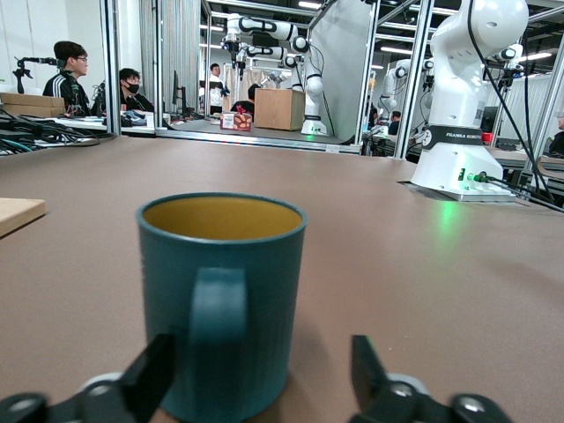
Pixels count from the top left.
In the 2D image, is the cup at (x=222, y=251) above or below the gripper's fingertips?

Above.

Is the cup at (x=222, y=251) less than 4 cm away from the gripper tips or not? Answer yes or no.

No.

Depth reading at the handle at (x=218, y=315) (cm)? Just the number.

11.7

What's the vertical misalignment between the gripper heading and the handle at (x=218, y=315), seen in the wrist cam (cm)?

up 3.2

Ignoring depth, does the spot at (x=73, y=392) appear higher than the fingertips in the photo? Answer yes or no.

No.

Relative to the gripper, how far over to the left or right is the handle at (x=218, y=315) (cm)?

left 1.2

